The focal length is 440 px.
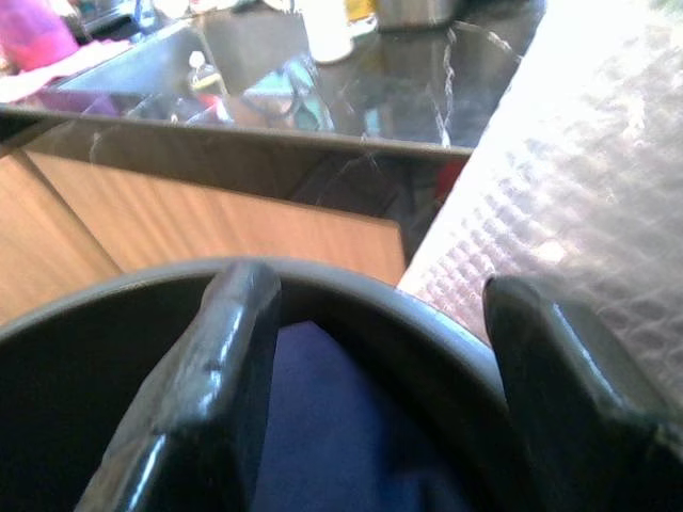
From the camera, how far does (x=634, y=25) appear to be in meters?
0.10

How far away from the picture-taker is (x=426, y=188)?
366mm

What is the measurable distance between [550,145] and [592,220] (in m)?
0.03

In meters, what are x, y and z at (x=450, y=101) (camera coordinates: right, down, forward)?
(0.103, -0.150, 0.424)

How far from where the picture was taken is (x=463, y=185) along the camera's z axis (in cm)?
19.3

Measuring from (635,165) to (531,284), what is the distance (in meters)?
0.05

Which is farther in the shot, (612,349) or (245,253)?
(245,253)

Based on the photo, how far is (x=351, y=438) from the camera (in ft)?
0.45

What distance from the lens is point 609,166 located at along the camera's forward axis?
11.6cm

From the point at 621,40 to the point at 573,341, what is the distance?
85 mm

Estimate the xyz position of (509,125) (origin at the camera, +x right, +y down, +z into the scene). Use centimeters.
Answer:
(6.0, -4.8, 16.0)

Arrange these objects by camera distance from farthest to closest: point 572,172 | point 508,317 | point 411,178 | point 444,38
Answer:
point 444,38 > point 411,178 > point 572,172 > point 508,317

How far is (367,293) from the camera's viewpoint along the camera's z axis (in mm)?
130

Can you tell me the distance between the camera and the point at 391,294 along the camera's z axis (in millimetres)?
129

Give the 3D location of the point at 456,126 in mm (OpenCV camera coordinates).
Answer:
(98, -115, 387)

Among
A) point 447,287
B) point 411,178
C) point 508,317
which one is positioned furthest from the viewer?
point 411,178

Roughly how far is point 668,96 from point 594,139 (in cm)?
1.8

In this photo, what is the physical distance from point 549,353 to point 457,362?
0.04 metres

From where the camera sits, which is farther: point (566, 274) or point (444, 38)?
point (444, 38)

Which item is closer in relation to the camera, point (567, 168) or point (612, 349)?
point (612, 349)

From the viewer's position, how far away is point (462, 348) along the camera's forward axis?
0.356ft

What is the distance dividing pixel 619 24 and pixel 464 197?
9.0cm

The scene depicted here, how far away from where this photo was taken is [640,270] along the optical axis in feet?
0.40
